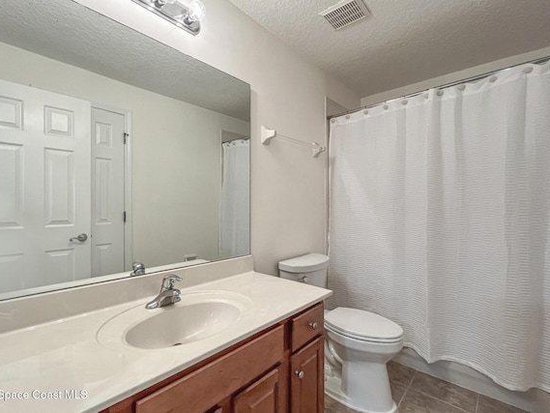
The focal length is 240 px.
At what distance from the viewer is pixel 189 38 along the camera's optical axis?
1189 mm

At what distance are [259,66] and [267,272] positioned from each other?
130cm

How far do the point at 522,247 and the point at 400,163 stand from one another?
82 centimetres

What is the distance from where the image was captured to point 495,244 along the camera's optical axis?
1482mm

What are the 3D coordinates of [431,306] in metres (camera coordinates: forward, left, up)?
(1.66, -1.04, -0.66)

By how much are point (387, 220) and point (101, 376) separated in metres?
1.84

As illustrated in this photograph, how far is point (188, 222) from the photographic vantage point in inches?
47.4

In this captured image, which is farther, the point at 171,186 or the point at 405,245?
the point at 405,245

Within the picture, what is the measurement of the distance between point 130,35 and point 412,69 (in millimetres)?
2109

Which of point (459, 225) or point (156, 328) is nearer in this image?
point (156, 328)

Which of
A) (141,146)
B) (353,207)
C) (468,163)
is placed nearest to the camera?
(141,146)

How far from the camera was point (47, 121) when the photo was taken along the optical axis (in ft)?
2.65

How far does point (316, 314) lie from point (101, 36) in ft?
4.71

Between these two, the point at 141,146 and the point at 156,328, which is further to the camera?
the point at 141,146

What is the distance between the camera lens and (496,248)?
1480 mm

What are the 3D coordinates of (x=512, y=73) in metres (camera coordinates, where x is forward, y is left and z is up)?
(1.42, -1.34, 0.75)

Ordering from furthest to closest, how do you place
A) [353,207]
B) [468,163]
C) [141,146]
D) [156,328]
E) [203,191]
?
1. [353,207]
2. [468,163]
3. [203,191]
4. [141,146]
5. [156,328]

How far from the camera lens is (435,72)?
7.07ft

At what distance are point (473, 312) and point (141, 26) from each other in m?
2.36

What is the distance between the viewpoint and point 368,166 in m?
1.97

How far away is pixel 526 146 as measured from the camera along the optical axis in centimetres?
140

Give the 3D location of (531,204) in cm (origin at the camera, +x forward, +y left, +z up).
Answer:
(138, -139, 1)

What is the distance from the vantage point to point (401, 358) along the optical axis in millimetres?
1884
